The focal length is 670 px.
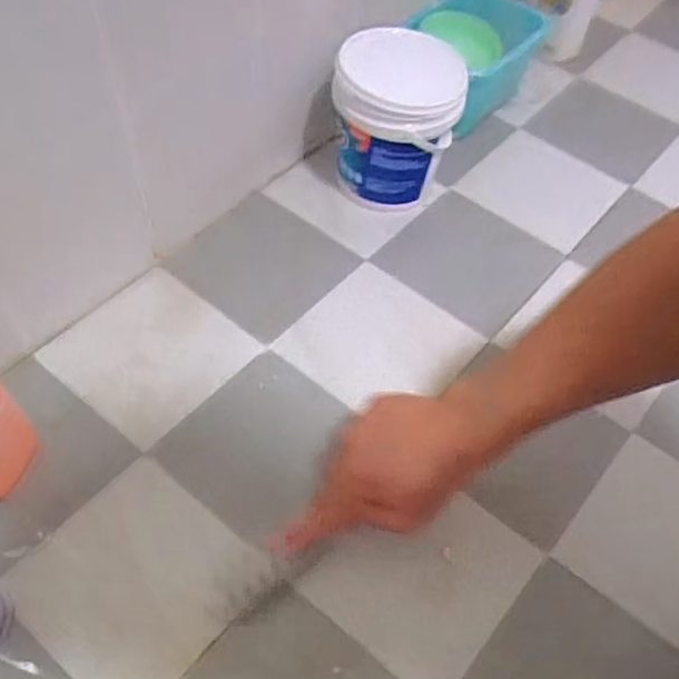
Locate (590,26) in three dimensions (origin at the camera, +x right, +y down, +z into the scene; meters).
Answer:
(0.338, -0.418, 0.960)

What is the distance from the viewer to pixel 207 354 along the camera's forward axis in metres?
0.63

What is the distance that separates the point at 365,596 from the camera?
1.583 feet

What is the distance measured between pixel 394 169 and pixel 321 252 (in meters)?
0.11

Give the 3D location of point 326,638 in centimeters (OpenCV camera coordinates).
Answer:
(-1.0, 21.7, 46.3)

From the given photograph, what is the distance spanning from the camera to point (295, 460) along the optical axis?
54.7 cm

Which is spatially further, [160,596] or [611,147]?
[611,147]

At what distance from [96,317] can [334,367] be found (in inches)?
9.02

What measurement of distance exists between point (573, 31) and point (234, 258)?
0.58m

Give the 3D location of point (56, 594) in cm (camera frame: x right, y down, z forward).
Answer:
(-21.0, 19.0, 47.1)

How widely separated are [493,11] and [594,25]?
20.6 cm

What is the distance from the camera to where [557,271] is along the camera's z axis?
71.6 cm

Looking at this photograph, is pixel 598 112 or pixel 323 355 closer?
pixel 323 355

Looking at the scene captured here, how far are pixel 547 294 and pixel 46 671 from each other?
563 millimetres

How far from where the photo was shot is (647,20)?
1.06m

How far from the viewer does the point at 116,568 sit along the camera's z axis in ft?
1.59

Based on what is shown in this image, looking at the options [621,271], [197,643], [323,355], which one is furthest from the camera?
[323,355]

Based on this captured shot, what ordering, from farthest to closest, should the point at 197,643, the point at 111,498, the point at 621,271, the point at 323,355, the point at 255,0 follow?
the point at 255,0, the point at 323,355, the point at 111,498, the point at 197,643, the point at 621,271

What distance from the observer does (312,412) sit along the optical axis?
0.58m

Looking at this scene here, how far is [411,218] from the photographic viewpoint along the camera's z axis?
0.74 m

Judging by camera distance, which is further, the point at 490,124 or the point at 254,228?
the point at 490,124

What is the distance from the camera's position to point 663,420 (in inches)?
22.81

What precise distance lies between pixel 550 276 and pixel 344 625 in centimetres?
42.7
